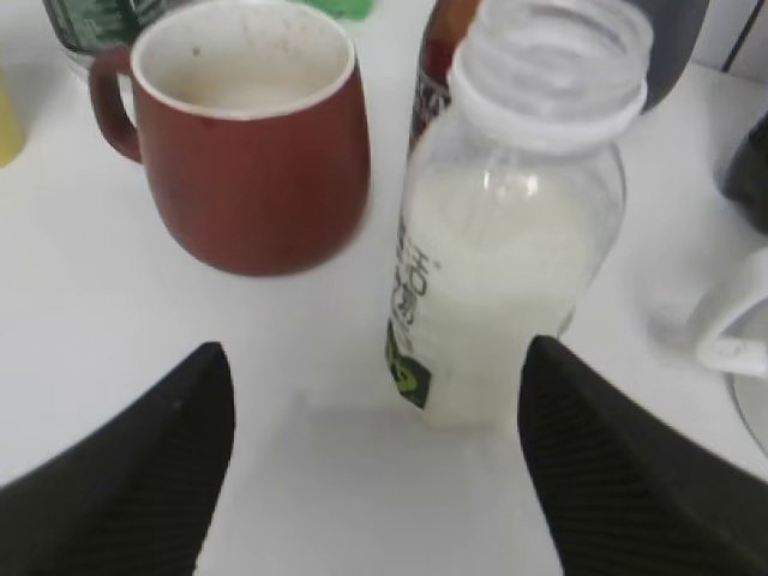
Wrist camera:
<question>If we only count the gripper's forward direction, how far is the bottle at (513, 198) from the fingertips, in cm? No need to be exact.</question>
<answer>Roughly 2 centimeters</answer>
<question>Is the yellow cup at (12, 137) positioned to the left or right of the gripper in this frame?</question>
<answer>Left</answer>
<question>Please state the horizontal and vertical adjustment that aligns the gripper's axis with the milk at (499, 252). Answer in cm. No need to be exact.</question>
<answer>Right by 3 centimeters, then up by 2 centimeters</answer>
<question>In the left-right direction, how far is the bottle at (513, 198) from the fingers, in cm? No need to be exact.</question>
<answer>Right by 3 centimeters</answer>
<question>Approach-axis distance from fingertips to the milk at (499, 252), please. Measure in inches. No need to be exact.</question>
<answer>Roughly 1 inch</answer>
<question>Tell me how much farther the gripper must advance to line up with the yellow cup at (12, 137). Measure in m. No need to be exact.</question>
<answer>Roughly 0.18 meters</answer>
